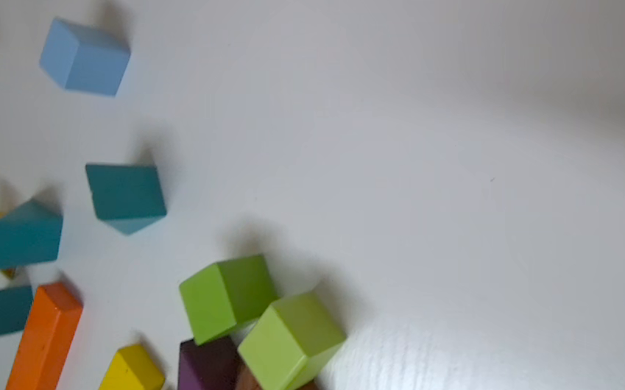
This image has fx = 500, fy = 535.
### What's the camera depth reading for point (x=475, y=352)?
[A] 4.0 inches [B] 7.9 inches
B

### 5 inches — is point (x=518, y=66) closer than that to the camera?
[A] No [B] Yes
A

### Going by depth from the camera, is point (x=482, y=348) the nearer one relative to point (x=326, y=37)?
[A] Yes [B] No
A

